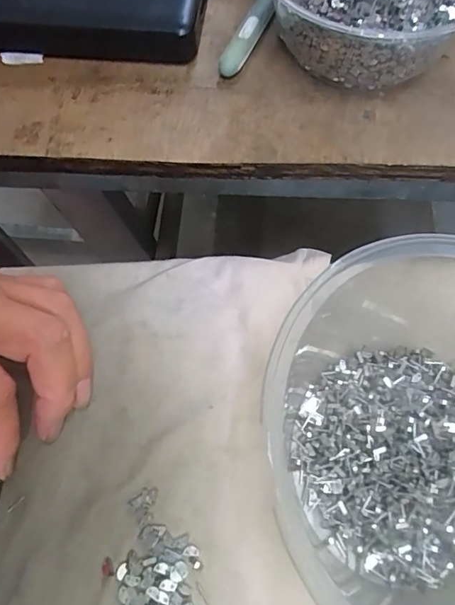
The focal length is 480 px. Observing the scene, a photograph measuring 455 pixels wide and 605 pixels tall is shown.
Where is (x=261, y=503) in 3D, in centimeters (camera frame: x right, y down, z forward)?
(1.5, 8.5, 21.7)

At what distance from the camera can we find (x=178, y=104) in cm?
27.2

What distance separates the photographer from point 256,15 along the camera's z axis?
27.6 cm

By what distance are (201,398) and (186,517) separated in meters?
0.049

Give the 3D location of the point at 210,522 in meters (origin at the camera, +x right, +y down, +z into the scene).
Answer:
(-0.006, 0.092, 0.217)

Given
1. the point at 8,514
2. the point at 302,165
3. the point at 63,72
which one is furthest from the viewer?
the point at 63,72

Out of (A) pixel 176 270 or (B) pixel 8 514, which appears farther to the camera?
(A) pixel 176 270

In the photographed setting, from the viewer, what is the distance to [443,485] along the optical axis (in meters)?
0.215

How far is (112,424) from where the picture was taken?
23.2 cm

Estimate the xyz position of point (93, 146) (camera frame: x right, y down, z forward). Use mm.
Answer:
(-74, -87, 263)

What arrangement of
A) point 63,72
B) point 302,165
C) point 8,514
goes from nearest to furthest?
point 8,514, point 302,165, point 63,72

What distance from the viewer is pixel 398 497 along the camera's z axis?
0.698ft

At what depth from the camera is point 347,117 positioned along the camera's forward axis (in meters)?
0.264

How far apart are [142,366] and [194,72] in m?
0.177

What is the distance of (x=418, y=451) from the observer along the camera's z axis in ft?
0.711

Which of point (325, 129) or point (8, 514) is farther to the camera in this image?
point (325, 129)

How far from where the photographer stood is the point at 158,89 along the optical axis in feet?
0.907

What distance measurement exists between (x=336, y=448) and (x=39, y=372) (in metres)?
0.131

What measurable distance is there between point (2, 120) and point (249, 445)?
0.222 meters

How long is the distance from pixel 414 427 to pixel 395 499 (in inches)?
1.22

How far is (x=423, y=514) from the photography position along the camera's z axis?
0.695 feet

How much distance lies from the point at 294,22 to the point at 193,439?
0.707 feet

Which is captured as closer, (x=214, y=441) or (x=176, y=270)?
(x=214, y=441)
